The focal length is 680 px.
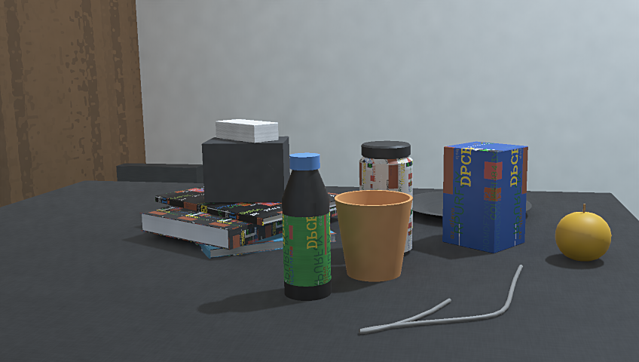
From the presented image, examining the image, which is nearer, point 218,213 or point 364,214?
point 364,214

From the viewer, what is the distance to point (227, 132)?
93.9cm

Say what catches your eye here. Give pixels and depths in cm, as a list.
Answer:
- block (247, 130): 90.3 cm
- box (484, 195): 81.4 cm
- bottle (306, 231): 65.6 cm

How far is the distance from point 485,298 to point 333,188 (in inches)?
23.68

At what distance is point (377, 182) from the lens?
0.789 m

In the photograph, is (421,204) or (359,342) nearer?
(359,342)

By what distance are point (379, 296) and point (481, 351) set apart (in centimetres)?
15.2

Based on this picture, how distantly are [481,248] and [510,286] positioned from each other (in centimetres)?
14.1

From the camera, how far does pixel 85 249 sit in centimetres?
87.1

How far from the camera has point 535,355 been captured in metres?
0.538

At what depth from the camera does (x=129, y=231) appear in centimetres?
95.6

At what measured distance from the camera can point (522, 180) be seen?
840 millimetres

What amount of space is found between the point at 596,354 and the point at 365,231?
25.5cm

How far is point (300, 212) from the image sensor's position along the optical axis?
0.653 m

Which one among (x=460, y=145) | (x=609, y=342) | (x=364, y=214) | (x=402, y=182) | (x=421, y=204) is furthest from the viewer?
(x=421, y=204)

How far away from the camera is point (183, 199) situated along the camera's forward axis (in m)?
0.945

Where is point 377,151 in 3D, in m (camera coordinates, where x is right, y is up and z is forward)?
(0.068, 0.034, 0.785)

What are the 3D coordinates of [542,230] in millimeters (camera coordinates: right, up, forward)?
(303, -67, 921)
